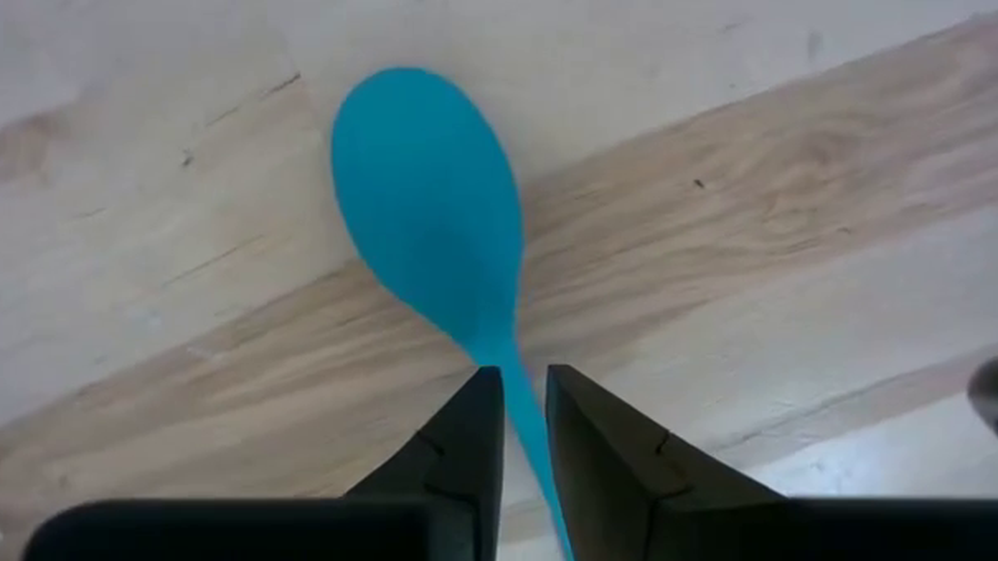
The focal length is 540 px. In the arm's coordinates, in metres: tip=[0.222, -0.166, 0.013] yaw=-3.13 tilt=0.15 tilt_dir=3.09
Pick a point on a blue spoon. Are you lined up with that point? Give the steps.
Blue spoon: pixel (433, 212)
Spot straight below the gripper: (502, 328)
Gap right in the image ≈ -0.017 m
Gap up in the image ≈ 0.032 m
Image right, in the arm's axes = (cos(yaw), sin(yaw)) = (cos(-3.13), sin(-3.13)) = (-1.000, -0.012)
Image up, in the arm's axes = (-sin(yaw), cos(yaw)) = (0.012, -1.000)
Move = gap right × image right + gap up × image up = -0.017 × (-1.000, -0.012) + 0.032 × (0.012, -1.000) = (0.017, -0.032) m
Goal = tip + move = (0.222, -0.166) + (0.017, -0.032) = (0.239, -0.198) m
Length of the move = √(0.017² + (-0.032)²) = 0.036 m
Lined up (within 0.02 m)? 0.036 ≥ 0.02, so no
